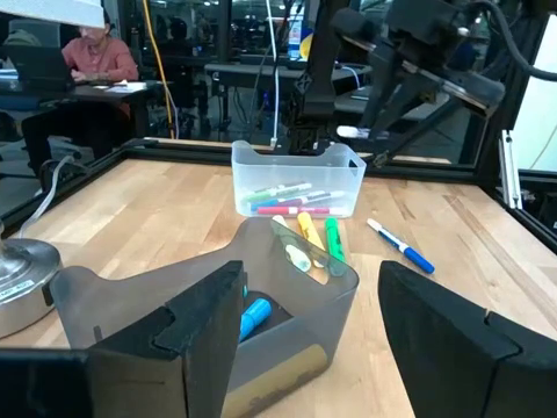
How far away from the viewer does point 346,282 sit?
0.957 feet

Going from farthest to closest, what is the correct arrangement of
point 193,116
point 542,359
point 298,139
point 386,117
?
point 193,116, point 298,139, point 386,117, point 542,359

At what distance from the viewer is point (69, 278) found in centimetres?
25.8

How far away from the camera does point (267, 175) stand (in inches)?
20.95

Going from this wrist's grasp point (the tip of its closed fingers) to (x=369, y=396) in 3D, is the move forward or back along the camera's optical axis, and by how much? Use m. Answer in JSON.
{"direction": "forward", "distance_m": 0.172}

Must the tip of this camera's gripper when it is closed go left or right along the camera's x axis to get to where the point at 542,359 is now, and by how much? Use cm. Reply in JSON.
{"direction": "right", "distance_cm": 3.3}

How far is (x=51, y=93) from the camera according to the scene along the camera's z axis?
1804 mm

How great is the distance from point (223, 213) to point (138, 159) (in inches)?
11.28

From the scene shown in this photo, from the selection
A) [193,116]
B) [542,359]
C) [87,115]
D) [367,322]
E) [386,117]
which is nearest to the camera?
[542,359]

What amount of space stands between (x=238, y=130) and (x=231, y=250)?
3.157 m

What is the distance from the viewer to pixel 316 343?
27.6 cm

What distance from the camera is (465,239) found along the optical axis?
52.3 centimetres

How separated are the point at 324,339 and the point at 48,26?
3420 mm

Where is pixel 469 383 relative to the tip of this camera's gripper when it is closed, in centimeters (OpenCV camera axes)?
(2.5, 1.0, -4.5)

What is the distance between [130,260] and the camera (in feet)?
1.391

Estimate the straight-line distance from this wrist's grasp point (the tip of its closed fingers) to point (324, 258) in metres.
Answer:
0.207

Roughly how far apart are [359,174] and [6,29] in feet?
10.933

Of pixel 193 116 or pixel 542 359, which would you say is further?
pixel 193 116

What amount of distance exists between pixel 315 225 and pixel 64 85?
6.025 feet

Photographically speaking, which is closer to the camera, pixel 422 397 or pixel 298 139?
pixel 422 397

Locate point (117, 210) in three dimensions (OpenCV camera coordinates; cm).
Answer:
(-23.0, 0.3, 53.1)

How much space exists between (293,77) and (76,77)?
152.3cm

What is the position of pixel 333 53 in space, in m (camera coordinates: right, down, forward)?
(0.095, -0.267, 0.650)

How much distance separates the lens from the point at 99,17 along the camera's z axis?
0.291m

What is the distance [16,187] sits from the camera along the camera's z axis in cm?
243.0

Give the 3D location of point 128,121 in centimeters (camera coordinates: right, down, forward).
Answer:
(-85.9, -50.0, 212.6)

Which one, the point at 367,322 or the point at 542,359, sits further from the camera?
the point at 367,322
